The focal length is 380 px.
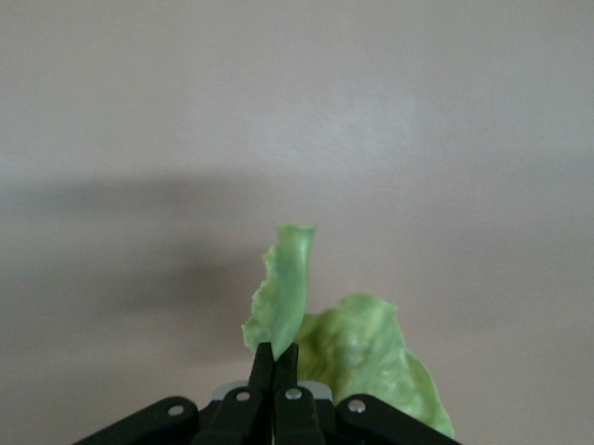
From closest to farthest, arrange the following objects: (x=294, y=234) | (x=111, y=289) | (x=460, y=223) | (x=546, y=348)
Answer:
(x=294, y=234)
(x=111, y=289)
(x=460, y=223)
(x=546, y=348)

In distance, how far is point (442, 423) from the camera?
0.553ft

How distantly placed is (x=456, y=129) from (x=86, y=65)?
33.3 centimetres

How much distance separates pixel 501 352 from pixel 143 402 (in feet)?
1.21

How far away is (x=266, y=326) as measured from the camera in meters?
0.16

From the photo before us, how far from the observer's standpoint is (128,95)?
0.33 metres

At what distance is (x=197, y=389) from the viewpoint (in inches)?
14.71

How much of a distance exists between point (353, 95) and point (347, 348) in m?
0.25

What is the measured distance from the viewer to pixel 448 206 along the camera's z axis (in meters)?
0.37

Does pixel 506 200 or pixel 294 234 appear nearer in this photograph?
pixel 294 234

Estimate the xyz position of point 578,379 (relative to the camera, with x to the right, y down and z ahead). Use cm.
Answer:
(31.3, 17.4, 41.6)

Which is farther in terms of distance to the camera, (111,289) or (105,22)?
(111,289)

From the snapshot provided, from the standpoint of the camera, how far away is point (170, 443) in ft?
0.34

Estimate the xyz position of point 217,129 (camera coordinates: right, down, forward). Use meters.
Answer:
(-0.070, -0.083, 0.339)

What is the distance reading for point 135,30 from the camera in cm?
32.0

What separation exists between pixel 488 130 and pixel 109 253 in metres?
0.37

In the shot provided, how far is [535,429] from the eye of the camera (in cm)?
42.0

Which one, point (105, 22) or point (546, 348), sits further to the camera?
point (546, 348)

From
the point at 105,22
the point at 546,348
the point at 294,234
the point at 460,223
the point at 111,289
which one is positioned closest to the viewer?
the point at 294,234

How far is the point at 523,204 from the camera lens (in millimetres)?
378

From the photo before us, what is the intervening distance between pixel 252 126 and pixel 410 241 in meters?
0.18

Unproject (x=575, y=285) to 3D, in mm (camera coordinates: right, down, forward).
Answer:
(296, 67, 398)

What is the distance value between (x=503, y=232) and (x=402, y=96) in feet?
0.56
